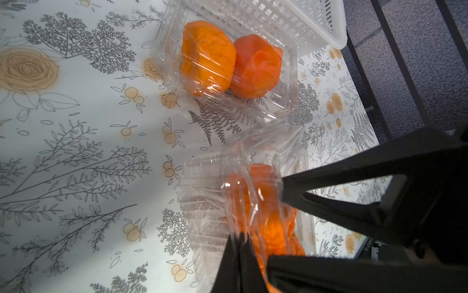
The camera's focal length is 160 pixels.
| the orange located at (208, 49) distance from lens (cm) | 16.9 |
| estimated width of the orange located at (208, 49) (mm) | 57 |
